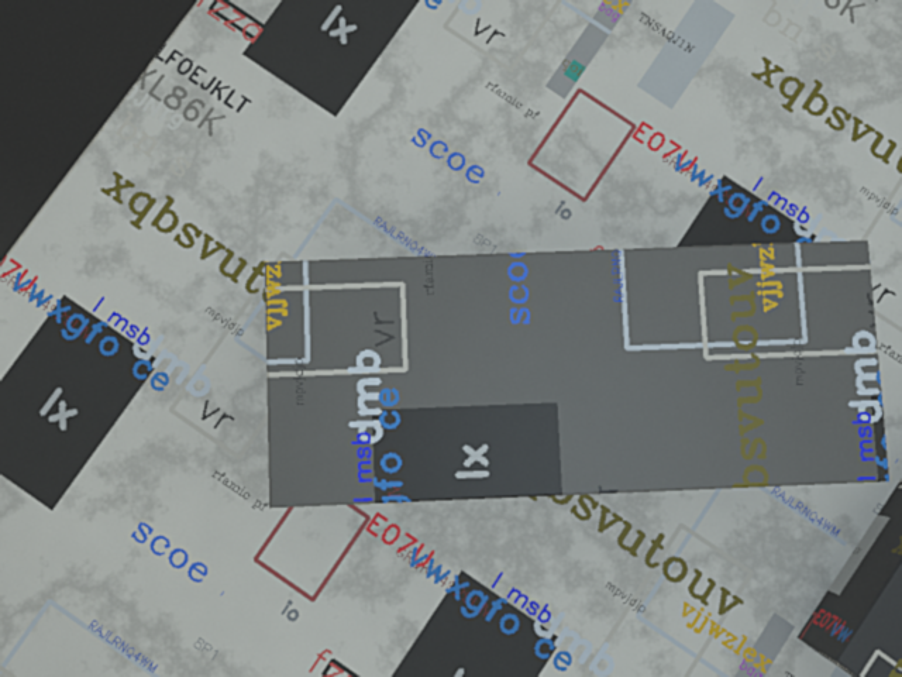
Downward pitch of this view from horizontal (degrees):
84
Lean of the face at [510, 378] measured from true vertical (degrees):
90
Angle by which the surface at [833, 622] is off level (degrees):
90
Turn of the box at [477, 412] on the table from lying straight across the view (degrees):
2
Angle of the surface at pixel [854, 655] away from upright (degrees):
90
